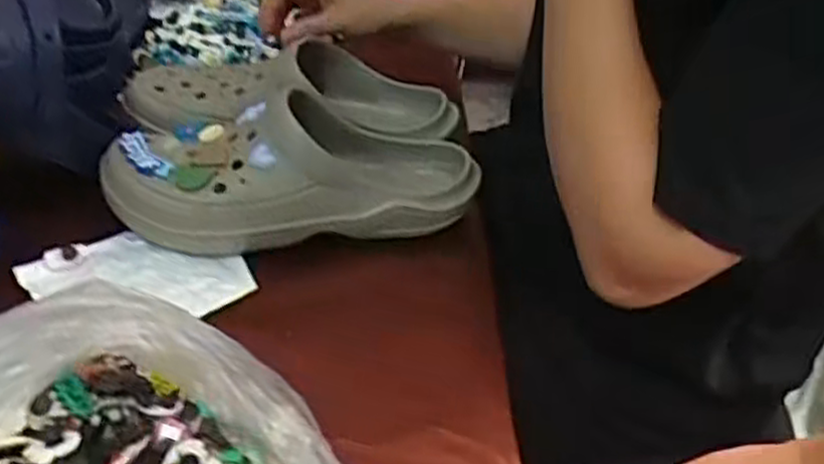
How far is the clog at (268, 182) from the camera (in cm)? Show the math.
Endpoints: (102, 191), (470, 155)
True size ~ 29.0 cm
Apparent size = sqrt((470 - 102)**2 + (191 - 155)**2) = 370 px
Focal length ~ 780 px
Depth = focal length * true size / apparent size = 780 * 29.0 / 370 = 61.1 cm
